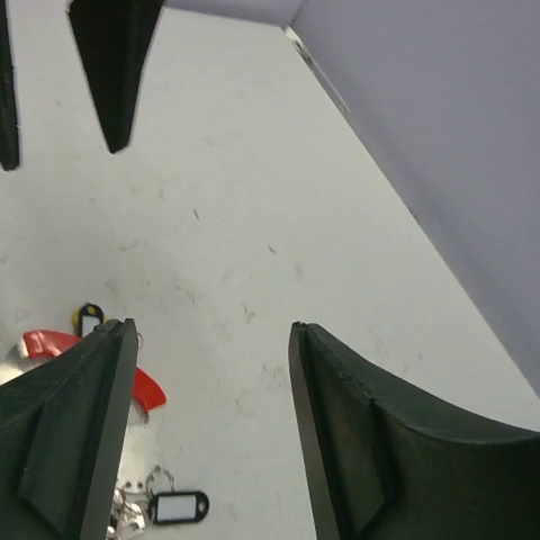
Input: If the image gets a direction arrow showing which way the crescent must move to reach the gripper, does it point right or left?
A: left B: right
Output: B
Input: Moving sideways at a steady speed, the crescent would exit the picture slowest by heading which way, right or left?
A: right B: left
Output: A
